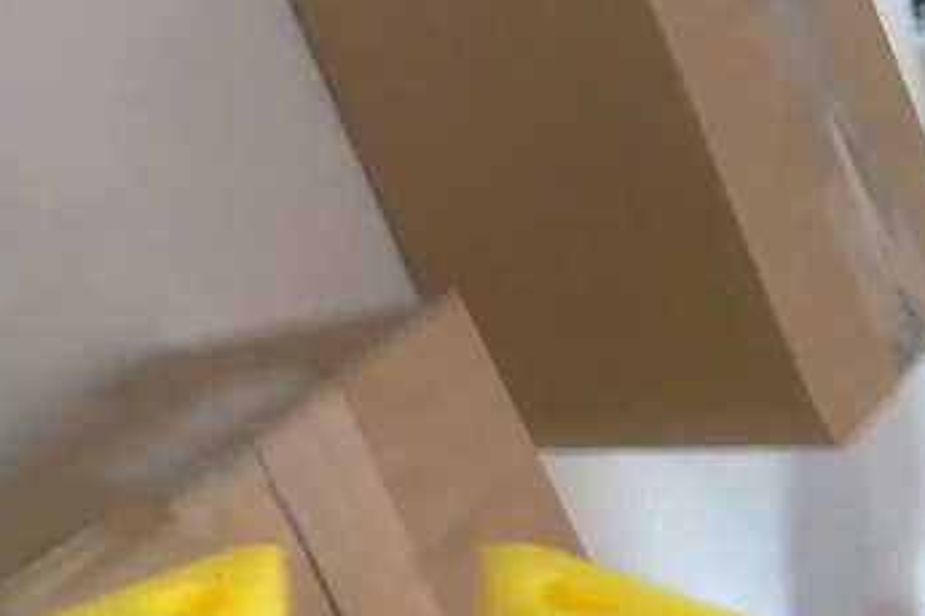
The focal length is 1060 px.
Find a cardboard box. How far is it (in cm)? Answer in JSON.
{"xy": [604, 49], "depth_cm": 33.7}
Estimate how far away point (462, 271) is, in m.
0.427
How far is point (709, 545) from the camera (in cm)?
53.0
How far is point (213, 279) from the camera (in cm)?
40.0
